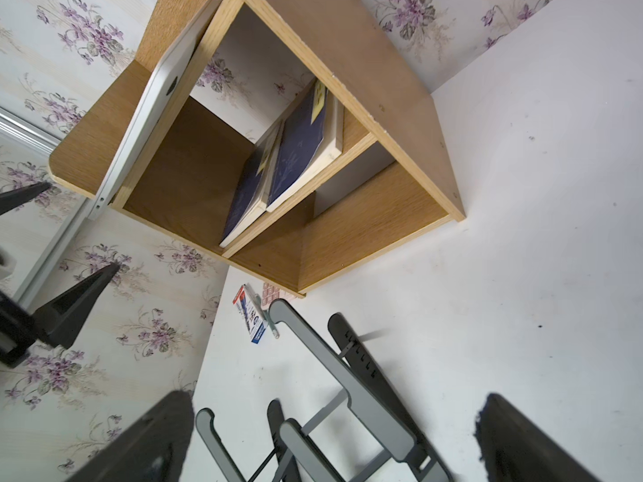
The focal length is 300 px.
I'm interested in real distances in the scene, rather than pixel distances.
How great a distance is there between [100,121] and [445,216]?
48.1 cm

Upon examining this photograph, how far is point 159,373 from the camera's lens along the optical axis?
30.33 inches

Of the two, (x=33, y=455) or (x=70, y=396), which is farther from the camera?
(x=70, y=396)

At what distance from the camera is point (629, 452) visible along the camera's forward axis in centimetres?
19.9

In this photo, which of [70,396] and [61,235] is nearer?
[70,396]

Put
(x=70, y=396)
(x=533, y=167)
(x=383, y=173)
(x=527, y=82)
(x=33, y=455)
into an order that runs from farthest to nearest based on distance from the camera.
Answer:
(x=70, y=396) → (x=33, y=455) → (x=383, y=173) → (x=527, y=82) → (x=533, y=167)

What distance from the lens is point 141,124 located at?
0.224 m

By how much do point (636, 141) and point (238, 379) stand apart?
67.2cm

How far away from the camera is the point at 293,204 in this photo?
1.211 ft

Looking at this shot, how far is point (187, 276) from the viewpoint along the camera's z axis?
899 mm

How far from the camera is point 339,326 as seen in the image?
449mm

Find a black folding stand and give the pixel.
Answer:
[336, 411]

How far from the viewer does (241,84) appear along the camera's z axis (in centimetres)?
61.1

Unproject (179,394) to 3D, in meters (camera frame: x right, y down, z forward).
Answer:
(-0.044, 0.044, 0.095)

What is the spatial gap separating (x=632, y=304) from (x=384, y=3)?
48.2cm

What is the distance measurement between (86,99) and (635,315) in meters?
0.949

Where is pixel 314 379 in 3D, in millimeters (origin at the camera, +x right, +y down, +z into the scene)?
(-9, 194, 453)

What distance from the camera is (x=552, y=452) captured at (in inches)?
2.63
